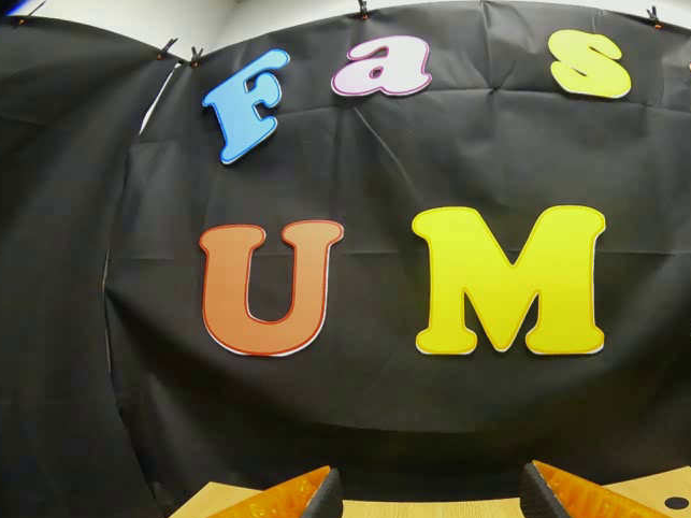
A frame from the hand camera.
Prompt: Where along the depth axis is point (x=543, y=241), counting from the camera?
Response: roughly 48.9 cm

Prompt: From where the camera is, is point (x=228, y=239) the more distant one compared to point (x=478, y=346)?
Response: yes

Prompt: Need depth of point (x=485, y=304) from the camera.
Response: roughly 49.7 cm

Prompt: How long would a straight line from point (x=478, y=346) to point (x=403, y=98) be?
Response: roughly 54.1 cm

